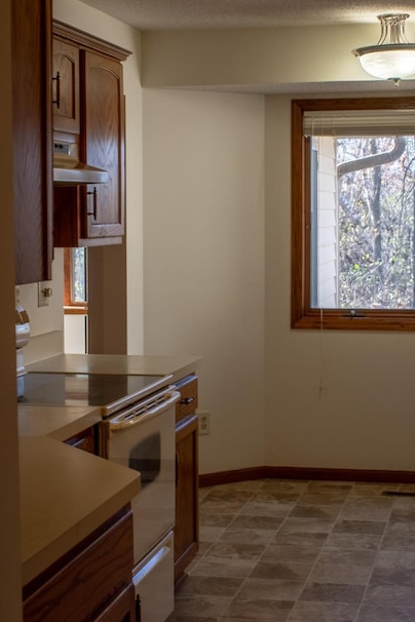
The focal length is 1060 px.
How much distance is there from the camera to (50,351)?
4.53m

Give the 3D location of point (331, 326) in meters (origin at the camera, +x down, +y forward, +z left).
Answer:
(0.09, 6.06, -0.71)

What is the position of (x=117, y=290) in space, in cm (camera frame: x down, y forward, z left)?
(-10, 532, 45)

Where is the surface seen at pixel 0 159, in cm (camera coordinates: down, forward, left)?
(-21, 144, 28)

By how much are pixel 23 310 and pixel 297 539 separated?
184 centimetres

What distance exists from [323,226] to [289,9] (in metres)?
1.49

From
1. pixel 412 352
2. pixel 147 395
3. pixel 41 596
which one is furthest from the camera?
pixel 412 352

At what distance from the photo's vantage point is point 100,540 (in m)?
2.11

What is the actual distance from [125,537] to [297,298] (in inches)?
153

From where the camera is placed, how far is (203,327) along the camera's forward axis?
19.5 feet

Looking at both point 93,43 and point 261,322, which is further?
point 261,322

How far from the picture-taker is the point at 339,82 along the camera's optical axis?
18.0 feet

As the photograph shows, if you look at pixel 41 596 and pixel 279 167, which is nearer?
pixel 41 596

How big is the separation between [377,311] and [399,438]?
0.74 metres

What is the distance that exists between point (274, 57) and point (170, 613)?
9.56 ft

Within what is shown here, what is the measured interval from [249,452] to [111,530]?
157 inches

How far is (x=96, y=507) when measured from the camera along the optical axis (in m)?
2.07

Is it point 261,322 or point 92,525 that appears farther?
point 261,322

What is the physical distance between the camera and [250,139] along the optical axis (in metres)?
6.01

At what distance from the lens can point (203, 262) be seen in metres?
5.92

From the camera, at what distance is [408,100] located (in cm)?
587

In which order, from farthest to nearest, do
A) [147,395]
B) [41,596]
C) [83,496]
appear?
[147,395] > [83,496] > [41,596]

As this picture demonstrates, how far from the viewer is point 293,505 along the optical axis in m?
5.61
